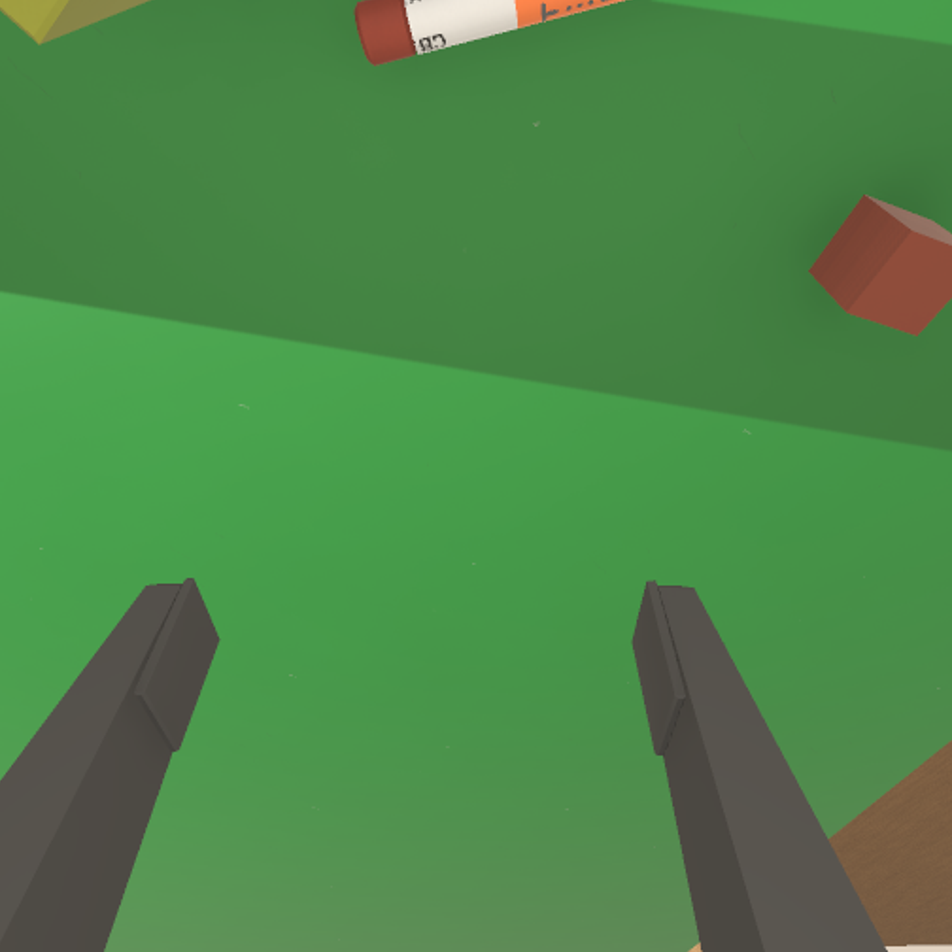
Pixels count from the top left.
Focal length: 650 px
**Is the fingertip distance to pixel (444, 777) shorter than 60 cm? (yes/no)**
Yes

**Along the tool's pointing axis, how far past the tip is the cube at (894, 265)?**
0.100 m

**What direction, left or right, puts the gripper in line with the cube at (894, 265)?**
Right

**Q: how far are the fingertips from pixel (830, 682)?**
0.361 m

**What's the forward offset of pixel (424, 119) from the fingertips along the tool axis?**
0.120 m

